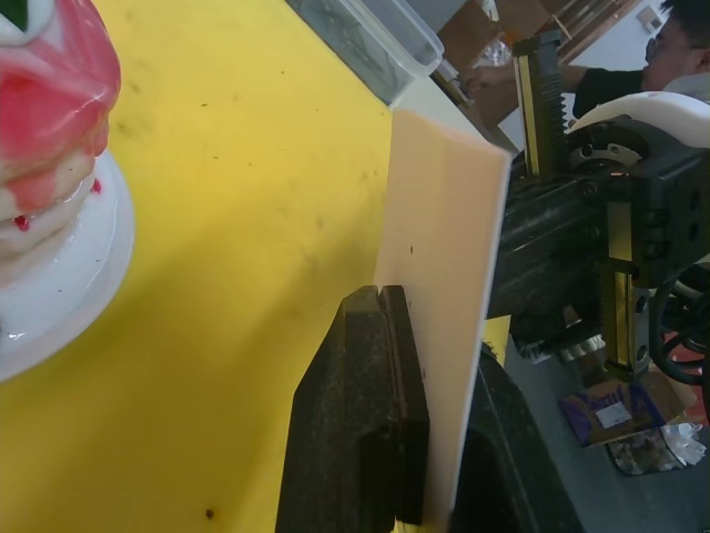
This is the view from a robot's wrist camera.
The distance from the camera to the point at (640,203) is 11.8 cm.
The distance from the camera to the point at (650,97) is 13.9 cm.
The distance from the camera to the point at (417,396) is 6.1 cm.
